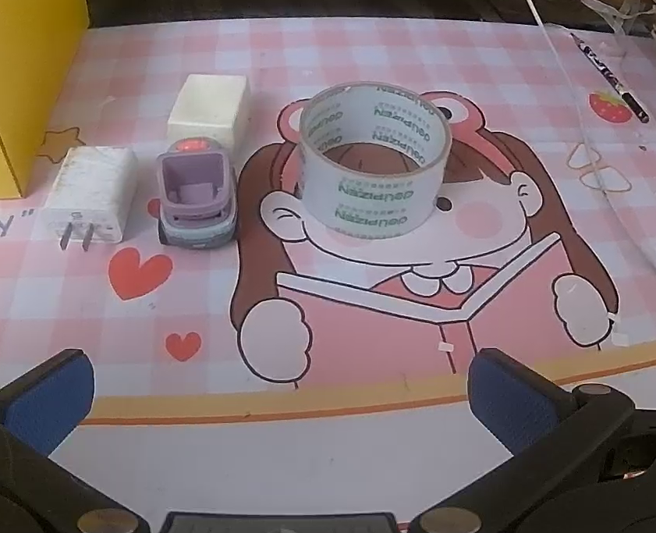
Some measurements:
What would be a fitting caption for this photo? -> Gripper over small items on a pink cartoon mat
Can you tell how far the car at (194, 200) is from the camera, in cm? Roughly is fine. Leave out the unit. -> 28
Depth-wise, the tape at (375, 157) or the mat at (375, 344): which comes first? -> mat
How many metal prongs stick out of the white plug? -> Two
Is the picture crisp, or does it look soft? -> It looks somewhat soft and grainy, though the main objects are still easy to make out.
